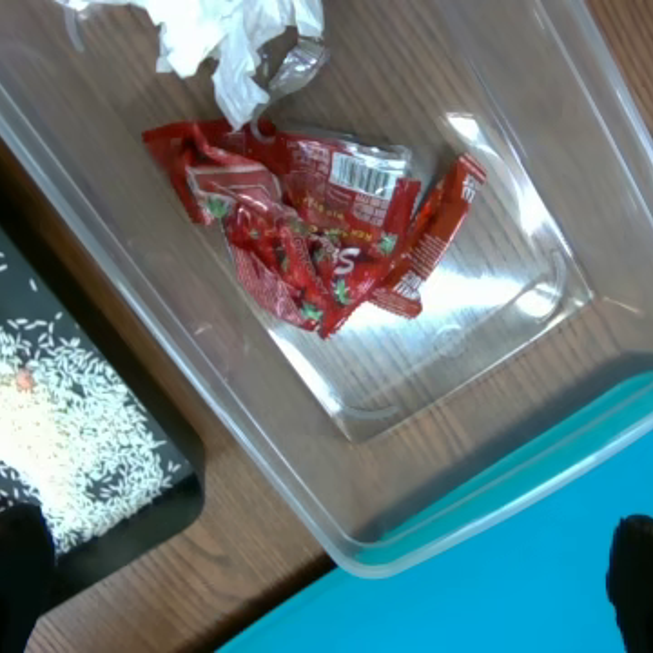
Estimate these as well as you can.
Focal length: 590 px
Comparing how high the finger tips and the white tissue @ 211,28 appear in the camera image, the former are lower.
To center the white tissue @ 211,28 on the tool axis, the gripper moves 2 in left and 3 in up.
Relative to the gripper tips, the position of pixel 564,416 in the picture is higher.
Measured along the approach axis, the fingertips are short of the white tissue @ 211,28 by 8 in.
